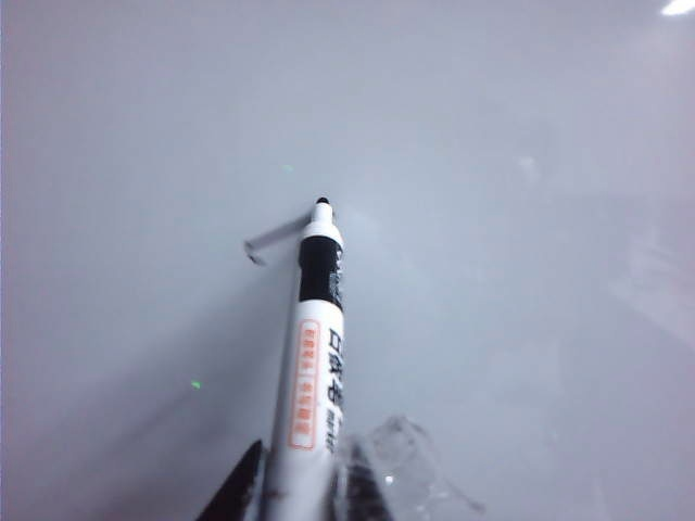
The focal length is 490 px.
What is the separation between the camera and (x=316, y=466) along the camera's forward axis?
0.281 ft

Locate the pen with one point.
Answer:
(314, 348)
